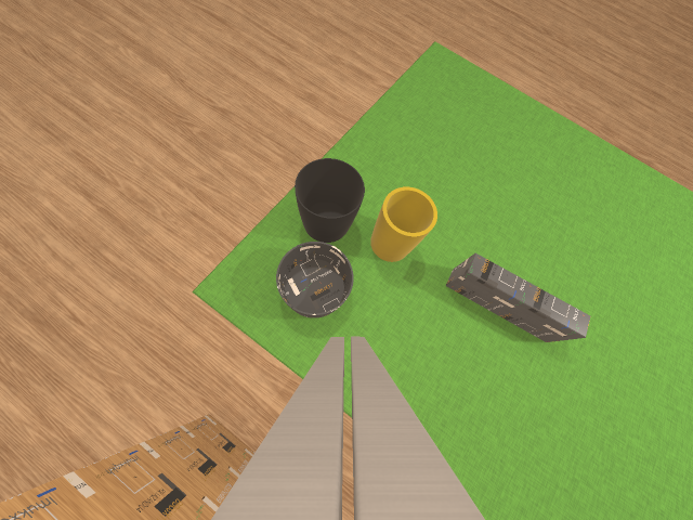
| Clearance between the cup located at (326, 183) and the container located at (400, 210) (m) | 0.024 |
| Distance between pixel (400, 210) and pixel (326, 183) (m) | 0.108 |
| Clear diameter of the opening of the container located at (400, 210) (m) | 0.056 |
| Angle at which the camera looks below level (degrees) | 69 |
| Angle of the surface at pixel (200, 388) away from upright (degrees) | 90 |
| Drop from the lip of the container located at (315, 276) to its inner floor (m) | 0.046 |
